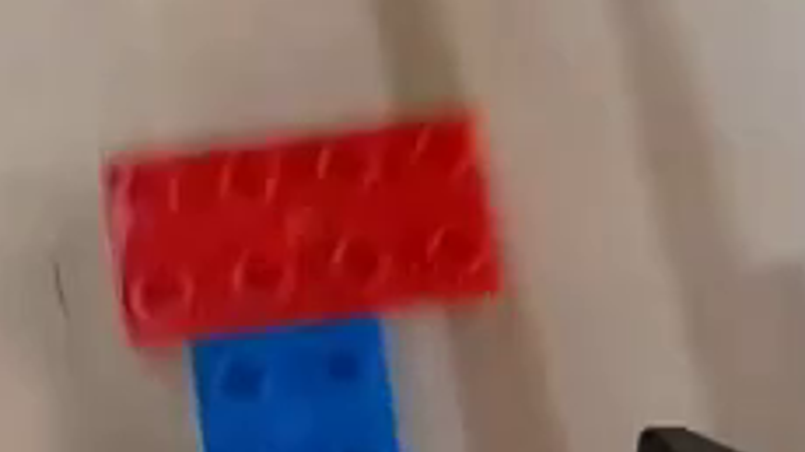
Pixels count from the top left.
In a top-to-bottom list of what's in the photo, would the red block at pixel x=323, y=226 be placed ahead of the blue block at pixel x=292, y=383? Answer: yes
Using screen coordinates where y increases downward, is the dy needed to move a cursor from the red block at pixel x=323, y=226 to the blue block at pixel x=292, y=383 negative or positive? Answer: positive
